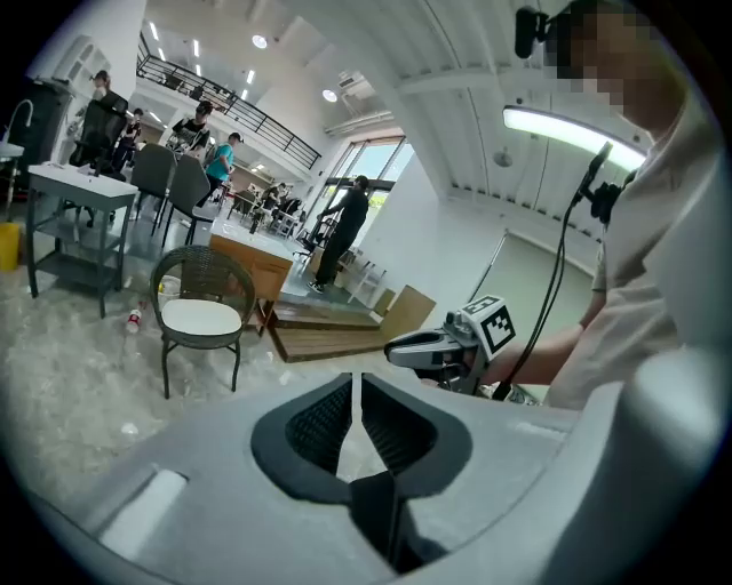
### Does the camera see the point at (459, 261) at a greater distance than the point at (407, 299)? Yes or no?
No.

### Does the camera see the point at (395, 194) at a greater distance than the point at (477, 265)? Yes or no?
Yes.

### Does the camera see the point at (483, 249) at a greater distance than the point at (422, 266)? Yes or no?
No.

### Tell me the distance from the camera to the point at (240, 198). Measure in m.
2.59 meters.

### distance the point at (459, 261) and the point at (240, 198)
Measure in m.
3.95 meters.

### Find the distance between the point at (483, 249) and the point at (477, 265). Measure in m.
0.27 meters.

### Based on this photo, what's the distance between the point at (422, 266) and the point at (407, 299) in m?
0.61 meters.

